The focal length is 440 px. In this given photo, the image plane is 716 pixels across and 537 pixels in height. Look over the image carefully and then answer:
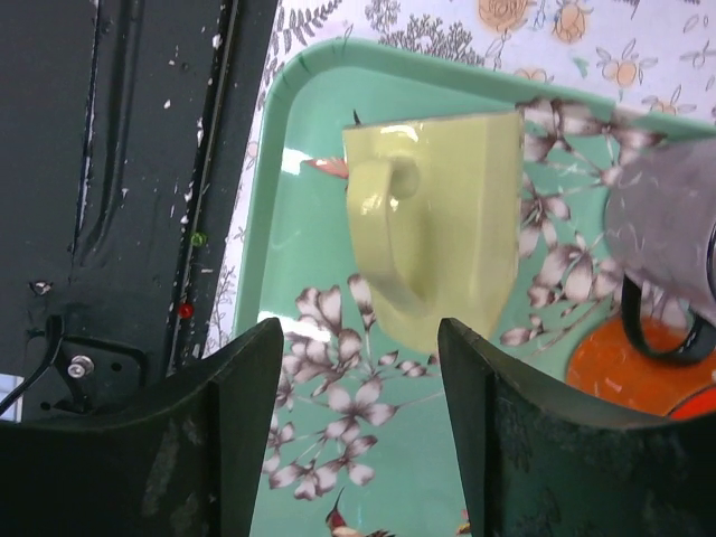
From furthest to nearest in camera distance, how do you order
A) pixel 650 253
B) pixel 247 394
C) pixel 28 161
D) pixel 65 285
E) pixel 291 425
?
1. pixel 291 425
2. pixel 65 285
3. pixel 28 161
4. pixel 650 253
5. pixel 247 394

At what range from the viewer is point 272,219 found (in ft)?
0.847

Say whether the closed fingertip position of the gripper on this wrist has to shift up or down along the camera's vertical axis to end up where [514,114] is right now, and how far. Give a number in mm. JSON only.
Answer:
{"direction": "up", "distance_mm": 83}

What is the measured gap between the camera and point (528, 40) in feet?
0.785

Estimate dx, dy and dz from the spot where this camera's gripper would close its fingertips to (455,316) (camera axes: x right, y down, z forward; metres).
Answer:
(0.043, -0.001, 0.044)

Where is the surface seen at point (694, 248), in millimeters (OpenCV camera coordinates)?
(145, -11, 189)

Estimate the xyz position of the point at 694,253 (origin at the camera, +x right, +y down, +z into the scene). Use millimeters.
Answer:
(145, -9, 189)

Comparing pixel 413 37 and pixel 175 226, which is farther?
pixel 175 226

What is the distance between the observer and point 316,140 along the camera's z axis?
0.807ft

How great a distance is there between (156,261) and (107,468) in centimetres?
23.6

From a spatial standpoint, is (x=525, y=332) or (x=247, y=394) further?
(x=525, y=332)

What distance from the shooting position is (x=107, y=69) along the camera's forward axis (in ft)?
0.761

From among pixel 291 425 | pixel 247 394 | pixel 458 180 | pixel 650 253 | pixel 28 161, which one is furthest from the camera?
pixel 291 425

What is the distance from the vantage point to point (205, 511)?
79 mm

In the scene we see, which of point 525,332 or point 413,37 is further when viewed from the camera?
point 525,332

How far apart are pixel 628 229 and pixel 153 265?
0.274 m

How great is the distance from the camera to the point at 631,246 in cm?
23.7

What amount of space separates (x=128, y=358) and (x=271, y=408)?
0.620ft

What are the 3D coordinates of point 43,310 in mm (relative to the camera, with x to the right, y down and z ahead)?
(-196, 23, 266)

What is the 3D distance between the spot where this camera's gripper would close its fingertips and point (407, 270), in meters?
0.052

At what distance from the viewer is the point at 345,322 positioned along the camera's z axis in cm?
27.8

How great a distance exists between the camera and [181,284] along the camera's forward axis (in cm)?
27.5

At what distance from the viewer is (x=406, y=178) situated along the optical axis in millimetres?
171

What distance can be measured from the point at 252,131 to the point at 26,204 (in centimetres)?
13.7

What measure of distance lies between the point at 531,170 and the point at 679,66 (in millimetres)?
100

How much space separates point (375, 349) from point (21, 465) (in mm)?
248

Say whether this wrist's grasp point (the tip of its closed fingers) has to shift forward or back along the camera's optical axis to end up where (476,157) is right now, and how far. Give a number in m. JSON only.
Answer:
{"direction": "forward", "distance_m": 0.020}
